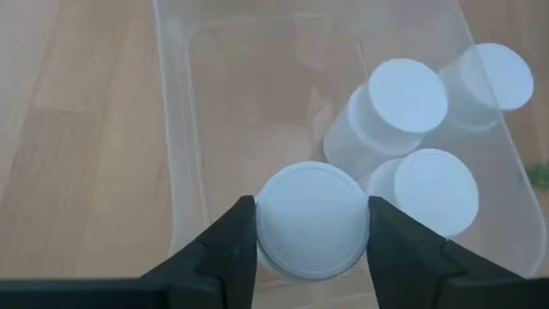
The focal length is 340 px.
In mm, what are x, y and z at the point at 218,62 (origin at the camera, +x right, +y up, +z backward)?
(-37, 60, -223)

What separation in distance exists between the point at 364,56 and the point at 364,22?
0.096 feet

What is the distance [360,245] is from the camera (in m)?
0.097

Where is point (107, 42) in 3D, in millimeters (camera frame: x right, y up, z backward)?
(-109, 73, -219)

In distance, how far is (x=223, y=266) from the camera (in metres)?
0.064

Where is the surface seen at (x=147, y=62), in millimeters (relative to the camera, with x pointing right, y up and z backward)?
(-82, 59, -218)

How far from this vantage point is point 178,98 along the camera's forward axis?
21.2cm

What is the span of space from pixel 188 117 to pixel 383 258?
157mm

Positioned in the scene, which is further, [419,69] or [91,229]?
[91,229]

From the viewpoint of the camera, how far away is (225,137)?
0.207m

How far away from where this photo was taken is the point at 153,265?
0.179 m

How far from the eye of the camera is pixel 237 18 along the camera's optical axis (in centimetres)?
23.6

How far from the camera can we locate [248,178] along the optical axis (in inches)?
7.88

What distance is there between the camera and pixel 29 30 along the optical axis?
216mm

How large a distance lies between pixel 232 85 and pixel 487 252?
18.9 centimetres

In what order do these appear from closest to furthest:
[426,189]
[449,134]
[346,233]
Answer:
[346,233], [426,189], [449,134]

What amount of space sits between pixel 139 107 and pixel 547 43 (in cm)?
30.1

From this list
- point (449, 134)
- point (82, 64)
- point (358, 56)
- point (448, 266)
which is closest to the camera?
point (448, 266)

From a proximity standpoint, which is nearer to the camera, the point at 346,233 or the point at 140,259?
the point at 346,233

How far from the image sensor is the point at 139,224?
0.607ft

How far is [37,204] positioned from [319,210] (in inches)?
6.58

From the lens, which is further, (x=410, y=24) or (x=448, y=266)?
(x=410, y=24)

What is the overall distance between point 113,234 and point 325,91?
0.507ft
